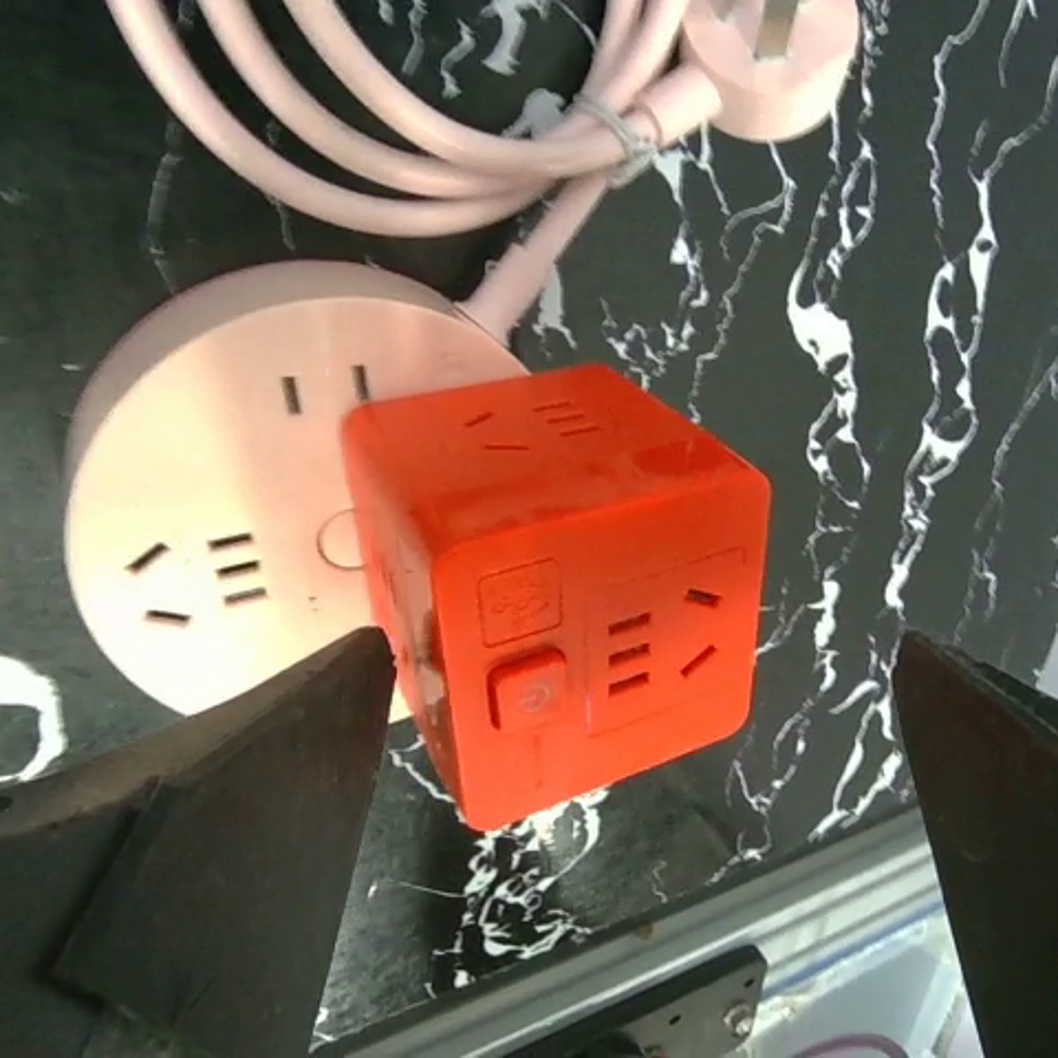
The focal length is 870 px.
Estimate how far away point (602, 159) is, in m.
0.174
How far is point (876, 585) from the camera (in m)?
0.320
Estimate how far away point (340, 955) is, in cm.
27.3
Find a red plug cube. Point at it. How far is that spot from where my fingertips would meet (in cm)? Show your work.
Where the fingertips would meet: pixel (642, 651), depth ~ 14.9 cm
Red plug cube: pixel (563, 538), depth ~ 13.0 cm
Ahead = object depth - fingertip depth = 13.0 - 14.9 = -1.9 cm
Right of the fingertips ~ -1.2 cm
Down from the fingertips ~ -1.9 cm
Total distance = sqrt(ahead**2 + right**2 + down**2) = sqrt((-1.9)**2 + (-1.2)**2 + (-1.9)**2) = 2.9 cm
